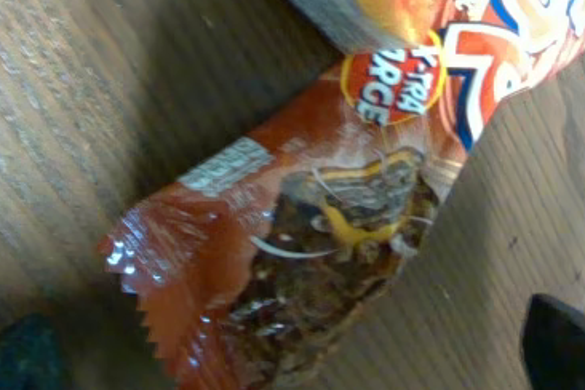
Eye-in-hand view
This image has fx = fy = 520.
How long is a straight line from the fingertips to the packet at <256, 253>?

The packet at <256, 253> sits 0.02 m from the gripper's fingertips.

